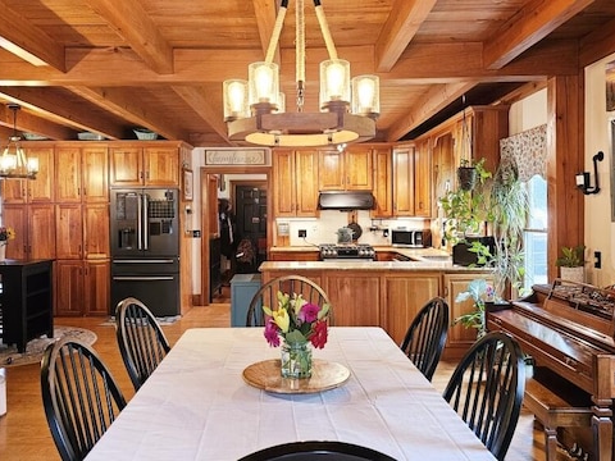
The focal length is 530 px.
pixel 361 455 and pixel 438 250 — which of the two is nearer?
pixel 361 455

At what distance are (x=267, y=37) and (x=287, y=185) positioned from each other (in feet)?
15.2

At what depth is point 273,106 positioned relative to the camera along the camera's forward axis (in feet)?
6.86

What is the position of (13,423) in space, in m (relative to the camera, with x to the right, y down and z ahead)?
(-1.97, 1.29, 3.45)

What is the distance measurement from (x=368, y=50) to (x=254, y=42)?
791mm

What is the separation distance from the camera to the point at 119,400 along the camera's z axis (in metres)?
1.87

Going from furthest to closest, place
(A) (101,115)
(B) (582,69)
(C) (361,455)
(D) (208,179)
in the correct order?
(D) (208,179)
(A) (101,115)
(B) (582,69)
(C) (361,455)

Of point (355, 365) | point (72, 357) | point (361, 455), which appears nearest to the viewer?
point (361, 455)

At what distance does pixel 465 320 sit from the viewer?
4564mm

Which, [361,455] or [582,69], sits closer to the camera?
[361,455]

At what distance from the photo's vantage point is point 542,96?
4253 mm

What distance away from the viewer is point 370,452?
95 cm

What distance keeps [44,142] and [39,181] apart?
51 centimetres

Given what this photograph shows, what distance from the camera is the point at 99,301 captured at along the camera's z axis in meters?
6.82

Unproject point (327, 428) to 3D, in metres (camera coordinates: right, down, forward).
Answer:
(0.06, 0.59, 1.57)

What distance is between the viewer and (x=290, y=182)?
298 inches

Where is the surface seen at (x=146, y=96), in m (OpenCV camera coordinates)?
(-1.62, -1.35, 5.25)

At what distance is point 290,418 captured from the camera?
165cm

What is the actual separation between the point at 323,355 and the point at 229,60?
224 centimetres

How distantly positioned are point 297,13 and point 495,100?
146 inches

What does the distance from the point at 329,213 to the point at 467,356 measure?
19.4 feet

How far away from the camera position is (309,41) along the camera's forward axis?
11.7ft
